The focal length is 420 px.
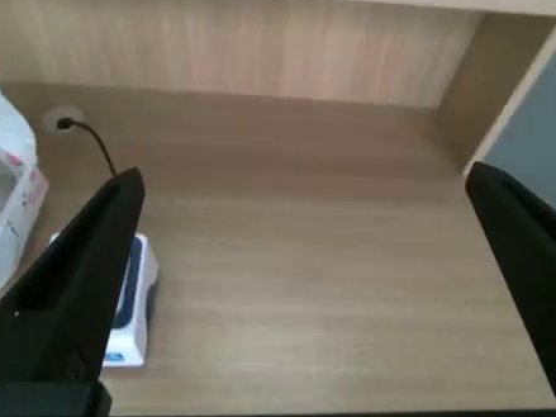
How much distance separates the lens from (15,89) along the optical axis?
617mm

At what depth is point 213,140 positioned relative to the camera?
1.898 feet

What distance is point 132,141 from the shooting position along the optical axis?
56.2 centimetres

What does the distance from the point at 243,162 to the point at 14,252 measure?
0.937ft

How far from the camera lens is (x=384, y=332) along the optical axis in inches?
16.85

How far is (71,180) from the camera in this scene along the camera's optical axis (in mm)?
511

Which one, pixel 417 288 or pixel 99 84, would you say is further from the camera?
pixel 99 84

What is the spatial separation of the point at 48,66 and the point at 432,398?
2.210 feet

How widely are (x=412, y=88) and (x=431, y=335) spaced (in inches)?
15.20

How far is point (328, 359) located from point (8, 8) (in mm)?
607

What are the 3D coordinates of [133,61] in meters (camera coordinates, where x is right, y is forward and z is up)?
(-0.217, 0.607, 0.222)

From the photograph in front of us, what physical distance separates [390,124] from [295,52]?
18.1 cm

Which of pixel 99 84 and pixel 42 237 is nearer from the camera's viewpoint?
pixel 42 237

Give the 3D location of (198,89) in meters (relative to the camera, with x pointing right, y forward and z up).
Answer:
(-0.126, 0.643, 0.189)

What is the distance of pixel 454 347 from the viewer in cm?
42.5

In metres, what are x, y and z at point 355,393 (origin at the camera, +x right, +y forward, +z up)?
(0.072, 0.388, -0.173)

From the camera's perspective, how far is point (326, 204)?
524 mm

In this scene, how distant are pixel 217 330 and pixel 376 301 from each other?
0.568 ft

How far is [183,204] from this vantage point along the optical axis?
1.649 feet

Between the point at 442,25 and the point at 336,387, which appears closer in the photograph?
the point at 336,387

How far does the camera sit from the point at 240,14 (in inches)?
21.55
